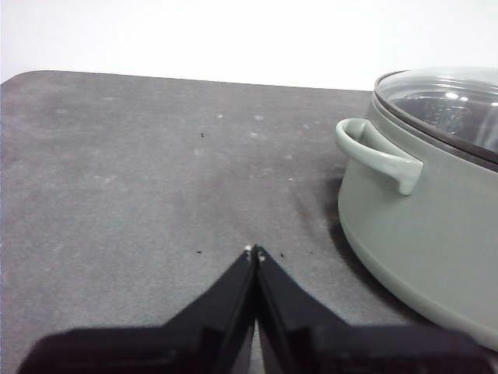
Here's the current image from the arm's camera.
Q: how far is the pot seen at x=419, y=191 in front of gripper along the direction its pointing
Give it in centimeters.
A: 9.1 cm
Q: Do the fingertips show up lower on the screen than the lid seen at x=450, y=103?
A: yes
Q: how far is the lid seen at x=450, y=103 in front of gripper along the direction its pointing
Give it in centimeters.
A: 21.7 cm
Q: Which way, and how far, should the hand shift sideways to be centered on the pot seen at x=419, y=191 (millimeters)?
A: 102 mm right
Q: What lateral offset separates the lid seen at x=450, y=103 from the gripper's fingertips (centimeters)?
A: 17.9 cm right
